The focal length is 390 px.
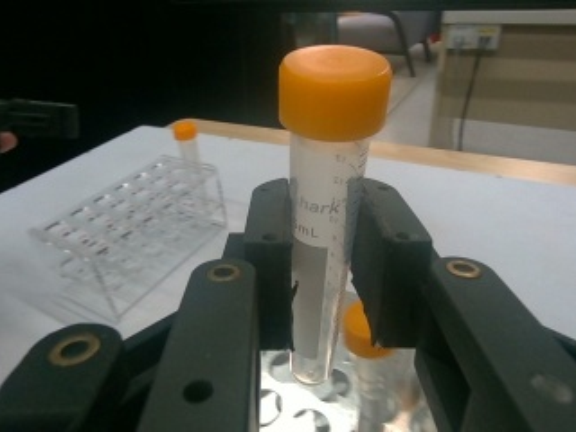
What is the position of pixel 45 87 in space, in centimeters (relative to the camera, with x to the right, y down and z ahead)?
(-68.6, -36.5, 111.1)

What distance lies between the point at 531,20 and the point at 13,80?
1588mm

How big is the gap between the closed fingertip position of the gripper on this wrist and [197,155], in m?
0.288

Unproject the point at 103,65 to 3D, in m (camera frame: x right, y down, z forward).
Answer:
(-0.597, -0.487, 1.269)

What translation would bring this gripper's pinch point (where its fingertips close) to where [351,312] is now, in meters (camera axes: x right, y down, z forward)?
(0.014, 0.029, 0.034)

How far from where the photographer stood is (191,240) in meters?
0.397

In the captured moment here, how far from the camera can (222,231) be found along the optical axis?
16.67 inches

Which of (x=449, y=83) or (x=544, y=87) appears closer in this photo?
(x=544, y=87)

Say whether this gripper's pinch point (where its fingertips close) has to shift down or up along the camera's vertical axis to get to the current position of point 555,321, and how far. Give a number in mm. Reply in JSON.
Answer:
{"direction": "down", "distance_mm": 73}

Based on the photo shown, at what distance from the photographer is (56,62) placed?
1.123 meters

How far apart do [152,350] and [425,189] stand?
0.443 metres

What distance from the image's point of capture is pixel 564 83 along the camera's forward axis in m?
1.337

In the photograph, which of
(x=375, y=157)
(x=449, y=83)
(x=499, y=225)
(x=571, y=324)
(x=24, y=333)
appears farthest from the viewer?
(x=449, y=83)

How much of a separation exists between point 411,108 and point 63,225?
275.0 cm

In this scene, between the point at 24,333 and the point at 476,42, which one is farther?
the point at 476,42

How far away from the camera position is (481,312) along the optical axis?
0.062m

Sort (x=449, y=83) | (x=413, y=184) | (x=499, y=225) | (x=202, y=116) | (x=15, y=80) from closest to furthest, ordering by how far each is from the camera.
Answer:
(x=499, y=225) < (x=413, y=184) < (x=15, y=80) < (x=449, y=83) < (x=202, y=116)

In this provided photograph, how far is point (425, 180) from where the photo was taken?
481 mm

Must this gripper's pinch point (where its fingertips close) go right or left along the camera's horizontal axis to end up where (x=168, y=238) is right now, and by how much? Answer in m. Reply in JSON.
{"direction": "left", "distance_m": 0.121}

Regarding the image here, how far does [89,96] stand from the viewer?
1246 mm

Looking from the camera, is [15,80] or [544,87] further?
[544,87]

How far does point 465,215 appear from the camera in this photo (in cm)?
41.5

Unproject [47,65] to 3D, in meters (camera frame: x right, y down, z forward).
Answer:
(-0.674, -0.422, 1.100)

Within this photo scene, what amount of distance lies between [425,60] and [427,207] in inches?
155.79

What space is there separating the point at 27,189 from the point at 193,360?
60.6 cm

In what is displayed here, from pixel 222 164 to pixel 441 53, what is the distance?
127.2 cm

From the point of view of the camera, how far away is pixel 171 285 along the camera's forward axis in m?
0.360
